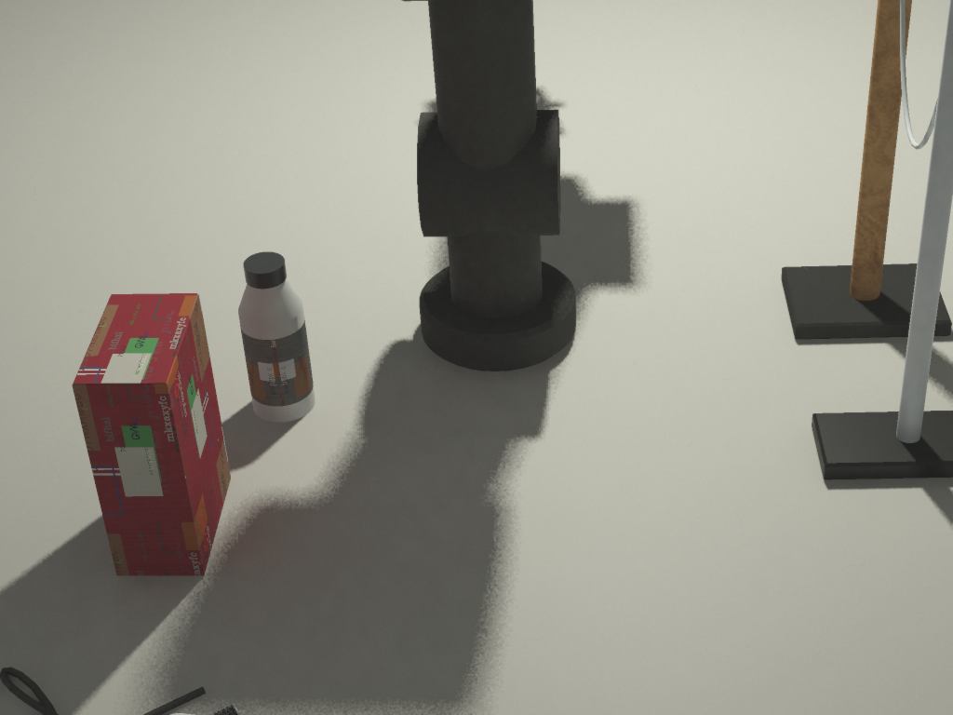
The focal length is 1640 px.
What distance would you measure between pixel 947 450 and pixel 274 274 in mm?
492

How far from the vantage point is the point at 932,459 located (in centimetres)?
114.2

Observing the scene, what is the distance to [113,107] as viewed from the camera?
5.565 ft

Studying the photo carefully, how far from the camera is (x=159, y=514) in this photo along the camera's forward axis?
1073 millimetres

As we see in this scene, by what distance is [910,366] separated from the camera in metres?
1.123

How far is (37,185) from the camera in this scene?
1.565m

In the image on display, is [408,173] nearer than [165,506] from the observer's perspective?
No

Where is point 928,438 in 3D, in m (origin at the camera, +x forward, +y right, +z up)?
(1.162, 0.320, -0.057)

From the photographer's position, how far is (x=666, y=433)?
1205 mm

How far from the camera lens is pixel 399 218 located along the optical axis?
4.860ft

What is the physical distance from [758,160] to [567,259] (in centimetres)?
24.6

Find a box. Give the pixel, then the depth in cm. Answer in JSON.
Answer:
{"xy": [154, 433], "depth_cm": 103.4}

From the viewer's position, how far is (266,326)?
118.9 cm

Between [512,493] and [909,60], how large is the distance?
0.795 m

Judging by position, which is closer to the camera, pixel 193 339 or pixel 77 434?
pixel 193 339

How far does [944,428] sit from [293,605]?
1.561 ft

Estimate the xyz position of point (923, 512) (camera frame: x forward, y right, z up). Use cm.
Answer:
(112.0, 30.5, -10.6)
